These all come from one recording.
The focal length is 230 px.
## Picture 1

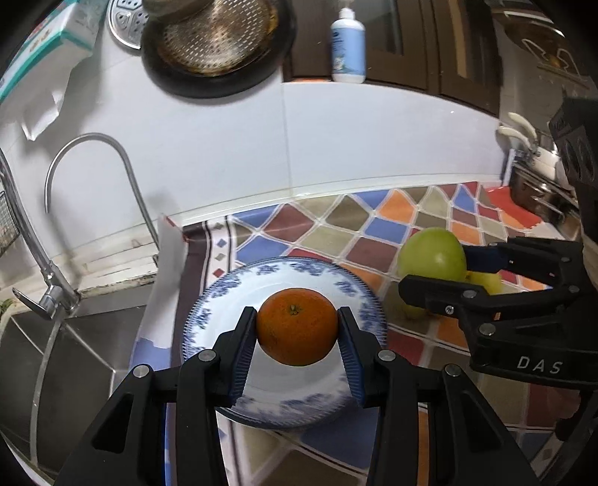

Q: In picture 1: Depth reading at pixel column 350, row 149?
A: Roughly 37.9 cm from the viewpoint.
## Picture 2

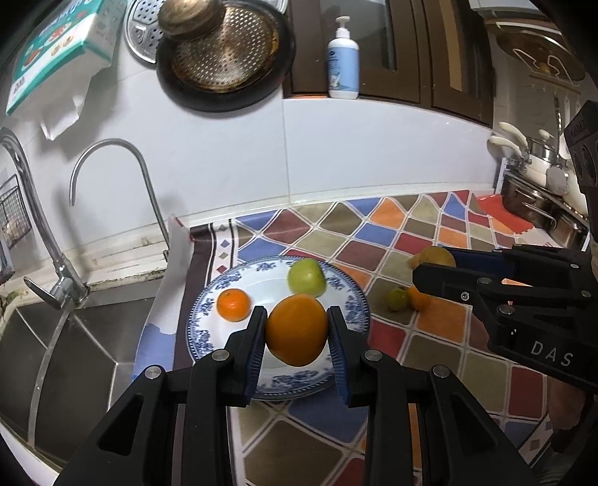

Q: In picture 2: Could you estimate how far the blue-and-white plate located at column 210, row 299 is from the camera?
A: It's about 29.0 cm away.
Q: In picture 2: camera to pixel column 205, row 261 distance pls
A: 37.8 cm.
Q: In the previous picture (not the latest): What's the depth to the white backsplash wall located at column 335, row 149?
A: I'd estimate 37.3 cm.
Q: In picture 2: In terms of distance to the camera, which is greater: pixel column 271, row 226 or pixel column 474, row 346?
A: Pixel column 271, row 226 is the farther one.
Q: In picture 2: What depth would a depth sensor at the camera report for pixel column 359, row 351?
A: 8.2 cm, roughly.
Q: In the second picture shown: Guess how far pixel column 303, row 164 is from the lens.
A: Depth: 41.1 cm.
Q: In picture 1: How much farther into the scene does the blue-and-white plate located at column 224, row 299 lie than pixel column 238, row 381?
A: It's 19.8 cm deeper.
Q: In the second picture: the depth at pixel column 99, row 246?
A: 37.2 cm, roughly.
